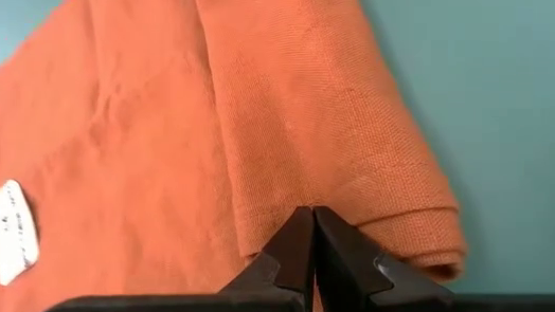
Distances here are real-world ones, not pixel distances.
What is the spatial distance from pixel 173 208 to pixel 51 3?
0.18 metres

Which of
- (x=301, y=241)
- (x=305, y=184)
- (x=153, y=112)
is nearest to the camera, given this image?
(x=301, y=241)

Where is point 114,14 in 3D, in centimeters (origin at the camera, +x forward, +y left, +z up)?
(18.4, 8.6, 7.5)

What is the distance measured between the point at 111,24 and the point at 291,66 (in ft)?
0.38

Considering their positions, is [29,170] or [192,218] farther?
[29,170]

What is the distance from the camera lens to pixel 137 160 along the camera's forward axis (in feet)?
0.51

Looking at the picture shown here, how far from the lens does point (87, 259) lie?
0.521 feet

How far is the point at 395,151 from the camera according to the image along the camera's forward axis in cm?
10.2

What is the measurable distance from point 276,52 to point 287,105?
0.02 meters

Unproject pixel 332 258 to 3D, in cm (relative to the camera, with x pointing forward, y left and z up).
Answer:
(8.0, -1.3, -2.4)

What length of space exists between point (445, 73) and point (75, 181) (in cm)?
17.3

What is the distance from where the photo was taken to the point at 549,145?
0.09 m

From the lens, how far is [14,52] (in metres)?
0.23

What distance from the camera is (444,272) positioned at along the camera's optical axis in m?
0.09

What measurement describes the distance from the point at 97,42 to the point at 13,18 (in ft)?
0.36

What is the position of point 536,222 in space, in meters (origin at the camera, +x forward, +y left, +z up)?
(0.087, -0.068, -0.017)

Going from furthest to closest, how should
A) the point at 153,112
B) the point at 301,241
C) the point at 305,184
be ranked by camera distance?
the point at 153,112
the point at 305,184
the point at 301,241

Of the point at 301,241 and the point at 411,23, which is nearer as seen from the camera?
the point at 301,241

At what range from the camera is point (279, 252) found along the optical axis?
74 millimetres

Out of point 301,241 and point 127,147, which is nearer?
point 301,241

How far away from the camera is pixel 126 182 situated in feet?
0.51

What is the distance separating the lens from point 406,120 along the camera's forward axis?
105 mm

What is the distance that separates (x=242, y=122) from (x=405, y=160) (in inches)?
2.31
